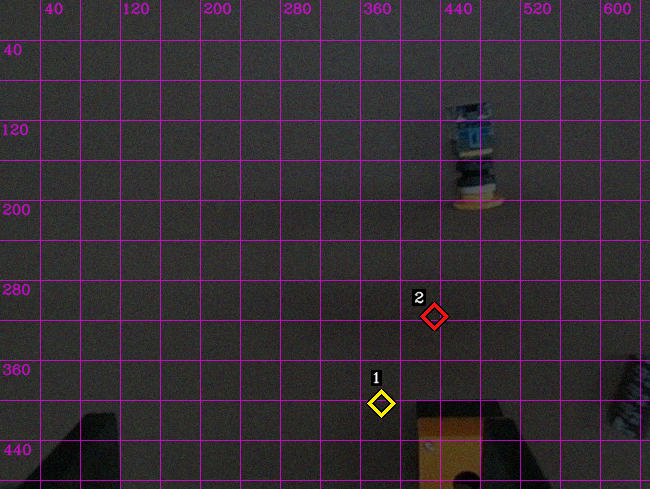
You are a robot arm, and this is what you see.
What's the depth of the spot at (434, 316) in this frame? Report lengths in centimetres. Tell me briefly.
I'd say 51.9 centimetres.
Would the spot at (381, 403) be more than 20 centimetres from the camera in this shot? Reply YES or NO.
YES
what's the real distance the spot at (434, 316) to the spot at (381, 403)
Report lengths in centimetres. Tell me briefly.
Somewhere around 9.0 centimetres.
